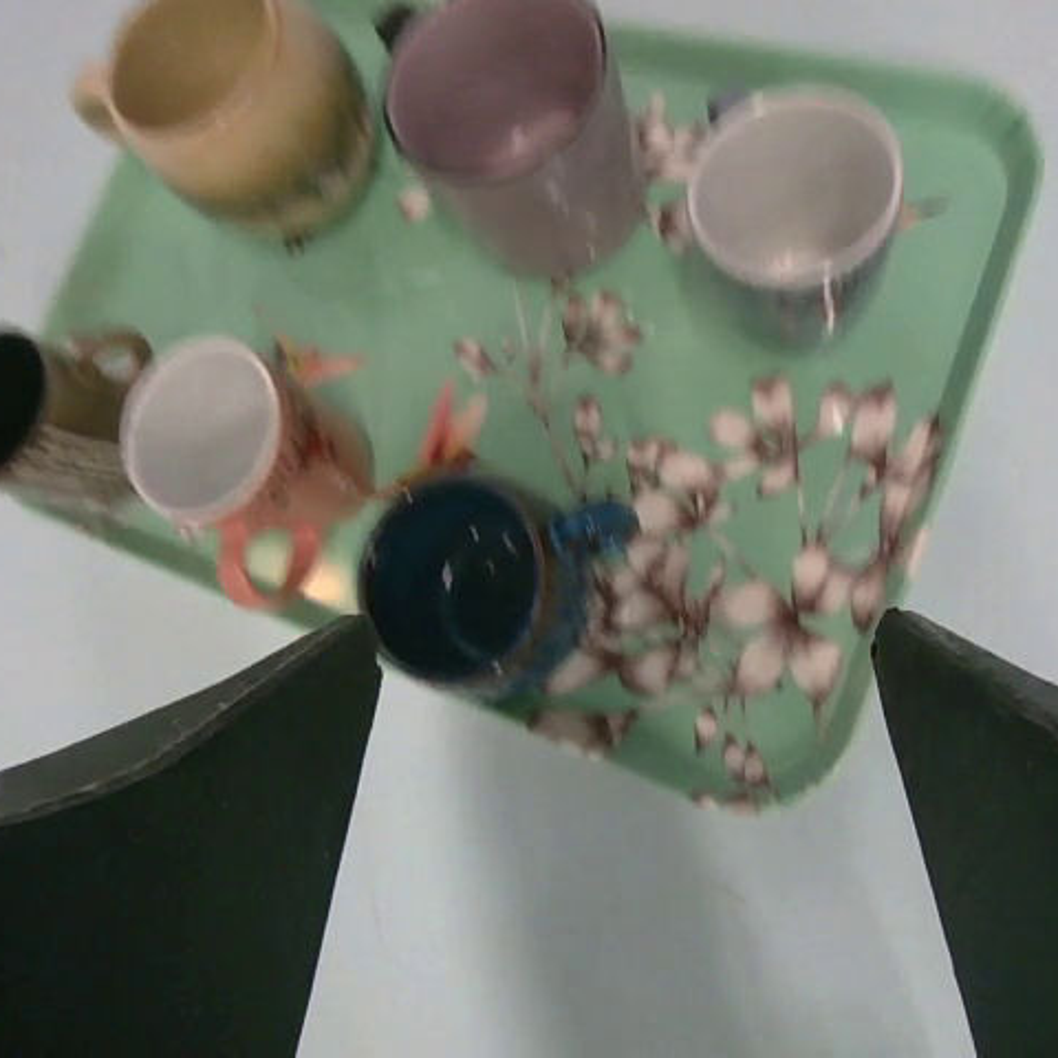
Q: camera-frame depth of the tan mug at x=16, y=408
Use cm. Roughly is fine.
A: approximately 38 centimeters
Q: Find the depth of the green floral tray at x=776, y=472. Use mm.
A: approximately 350 millimeters
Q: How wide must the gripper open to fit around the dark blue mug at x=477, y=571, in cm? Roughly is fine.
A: approximately 9 centimeters
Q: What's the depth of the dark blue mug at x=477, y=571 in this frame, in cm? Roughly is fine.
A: approximately 37 centimeters
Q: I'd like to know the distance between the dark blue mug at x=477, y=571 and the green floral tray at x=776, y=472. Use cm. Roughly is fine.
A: approximately 13 centimeters
